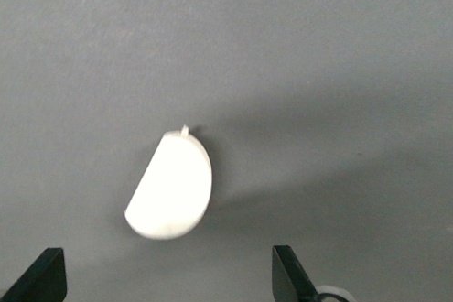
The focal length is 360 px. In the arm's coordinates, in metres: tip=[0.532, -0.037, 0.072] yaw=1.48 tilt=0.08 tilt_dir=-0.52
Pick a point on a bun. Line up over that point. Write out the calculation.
Bun: pixel (170, 185)
Spot straight below the gripper: (178, 222)
Gap right in the image ≈ -0.004 m
Gap up in the image ≈ 0.023 m
Image right, in the arm's axes = (cos(yaw), sin(yaw)) = (cos(1.48), sin(1.48)) = (0.091, 0.996)
Image up, in the arm's axes = (-sin(yaw), cos(yaw)) = (-0.996, 0.091)
Move = gap right * image right + gap up * image up = -0.004 * (0.091, 0.996) + 0.023 * (-0.996, 0.091) = (-0.023, -0.002) m
New position = tip + move = (0.532, -0.037) + (-0.023, -0.002) = (0.509, -0.039) m
Distance to move = sqrt((-0.023)^2 + (-0.002)^2) = 0.023 m
Lined up to begin with (within 0.02 m)? 0.023 >= 0.02, so no
